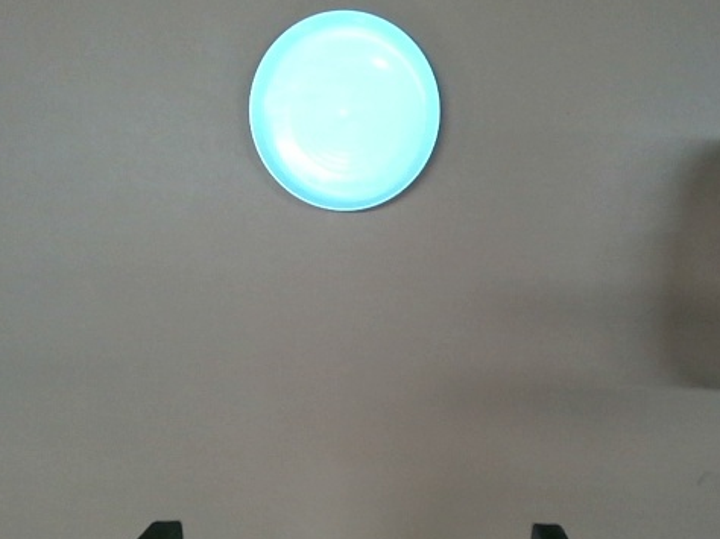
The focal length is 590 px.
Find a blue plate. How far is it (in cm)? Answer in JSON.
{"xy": [344, 91], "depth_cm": 57.5}
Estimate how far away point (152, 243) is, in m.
0.615
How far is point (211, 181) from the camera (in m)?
0.601
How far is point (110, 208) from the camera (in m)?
0.609
